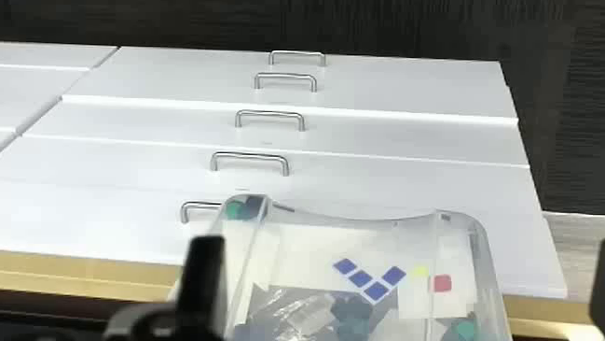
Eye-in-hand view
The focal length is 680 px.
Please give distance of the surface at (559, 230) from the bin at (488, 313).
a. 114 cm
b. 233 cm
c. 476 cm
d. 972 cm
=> a.
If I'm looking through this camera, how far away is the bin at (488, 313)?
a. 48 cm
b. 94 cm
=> a.
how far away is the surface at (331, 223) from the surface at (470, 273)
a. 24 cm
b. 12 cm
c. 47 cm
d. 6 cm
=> b.
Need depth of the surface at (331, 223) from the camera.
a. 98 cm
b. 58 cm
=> b.
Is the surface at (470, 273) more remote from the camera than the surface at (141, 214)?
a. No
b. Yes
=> a.
